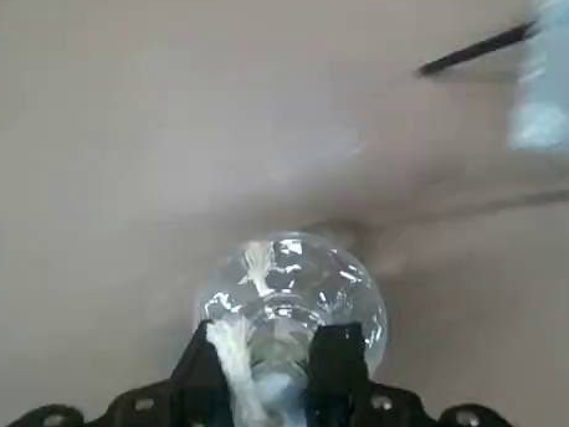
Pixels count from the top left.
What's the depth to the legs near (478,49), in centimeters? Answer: Approximately 20.4 cm.
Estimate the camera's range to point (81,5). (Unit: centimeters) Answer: Approximately 26.3 cm.
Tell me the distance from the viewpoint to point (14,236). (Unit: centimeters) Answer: Approximately 27.4 cm.
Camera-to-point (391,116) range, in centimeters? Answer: Approximately 25.8 cm.
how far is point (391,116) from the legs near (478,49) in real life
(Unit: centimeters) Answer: Approximately 6.3 cm.
